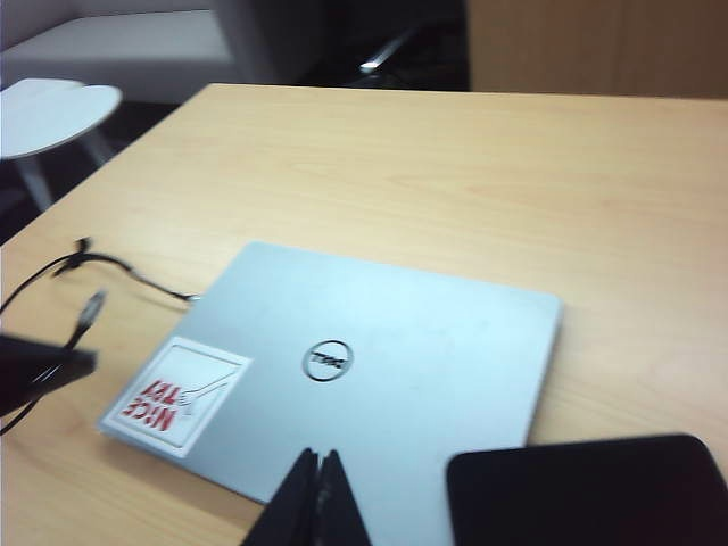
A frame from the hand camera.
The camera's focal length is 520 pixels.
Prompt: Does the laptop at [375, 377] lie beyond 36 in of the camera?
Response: no

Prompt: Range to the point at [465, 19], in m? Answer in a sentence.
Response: Along the camera's viewing axis, the point at [465, 19] is 1.877 m out.

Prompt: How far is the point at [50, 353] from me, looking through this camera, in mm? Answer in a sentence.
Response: Relative to the camera, the point at [50, 353] sits at a depth of 342 mm.

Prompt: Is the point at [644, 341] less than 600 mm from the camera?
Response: yes

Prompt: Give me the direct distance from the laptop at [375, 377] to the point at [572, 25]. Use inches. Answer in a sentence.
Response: The straight-line distance between the laptop at [375, 377] and the point at [572, 25] is 67.6 in.

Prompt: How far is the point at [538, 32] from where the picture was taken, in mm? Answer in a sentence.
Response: Relative to the camera, the point at [538, 32] sits at a depth of 1771 mm.

